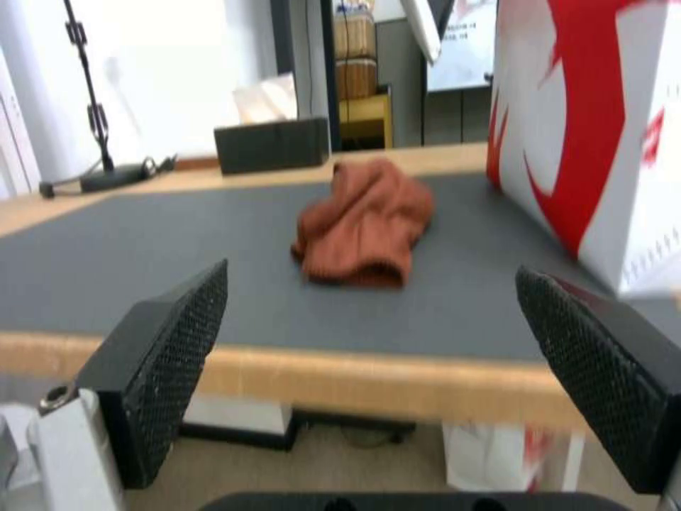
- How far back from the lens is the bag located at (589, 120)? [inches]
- 9.3 inches
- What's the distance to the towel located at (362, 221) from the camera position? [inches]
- 11.7 inches
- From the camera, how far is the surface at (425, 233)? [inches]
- 13.8 inches
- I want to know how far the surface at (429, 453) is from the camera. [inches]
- 42.7 inches
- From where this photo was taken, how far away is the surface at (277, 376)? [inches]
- 8.2 inches
